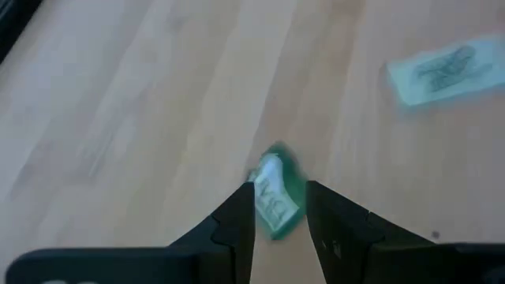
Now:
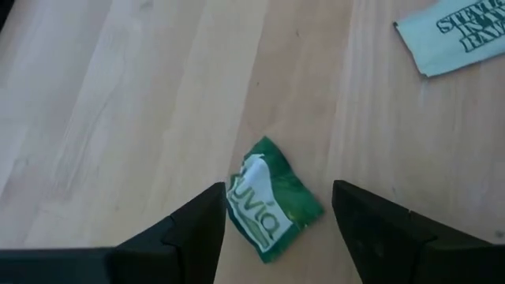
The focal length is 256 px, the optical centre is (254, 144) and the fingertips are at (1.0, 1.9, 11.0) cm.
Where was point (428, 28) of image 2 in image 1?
[410, 70]
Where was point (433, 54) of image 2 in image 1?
[412, 90]
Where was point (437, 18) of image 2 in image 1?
[416, 64]
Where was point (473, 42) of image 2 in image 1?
[439, 84]
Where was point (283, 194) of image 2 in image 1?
[292, 186]
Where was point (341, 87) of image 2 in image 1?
[341, 109]
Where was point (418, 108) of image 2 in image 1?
[399, 128]
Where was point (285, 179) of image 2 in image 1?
[294, 174]
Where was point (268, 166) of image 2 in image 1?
[282, 163]
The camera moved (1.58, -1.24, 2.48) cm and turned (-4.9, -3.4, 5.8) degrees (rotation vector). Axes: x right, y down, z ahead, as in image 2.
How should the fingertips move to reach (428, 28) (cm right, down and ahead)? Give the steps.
In image 1: (410, 70)
Lens distortion: small
With the camera's turn undone = (410, 70) rotated by (4.9, 3.4, -5.8) degrees = (427, 25)
Disparity in y = 25 - 28 = -3 px, too small to triangulate
Depth by eye ~ 10.0 cm
Right of the camera = (x - centre x) * depth / focal length = (428 - 254) * 10.0 / 256 = 6.8 cm
Down from the camera = (y - centre y) * depth / focal length = (28 - 144) * 10.0 / 256 = -4.5 cm
Offset = (right, down, depth) - fingertips = (6.8, -4.5, 10.0) - (1.0, 1.9, 11.0) = (5.8, -6.4, -1.0) cm
Would closing now pinch that exact spot? no
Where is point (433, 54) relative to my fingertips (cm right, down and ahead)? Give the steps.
In image 1: (412, 90)
Lens distortion: small
With the camera's turn undone = (412, 90) rotated by (4.9, 3.4, -5.8) degrees = (430, 46)
Disparity in y = 46 - 54 = -8 px, too small to triangulate
Depth by eye ~ 9.8 cm
Right of the camera = (x - centre x) * depth / focal length = (433 - 254) * 9.8 / 256 = 6.9 cm
Down from the camera = (y - centre y) * depth / focal length = (54 - 144) * 9.8 / 256 = -3.4 cm
Offset = (right, down, depth) - fingertips = (6.9, -3.4, 9.8) - (1.0, 1.9, 11.0) = (5.9, -5.3, -1.2) cm
Would closing now pinch that exact spot? no
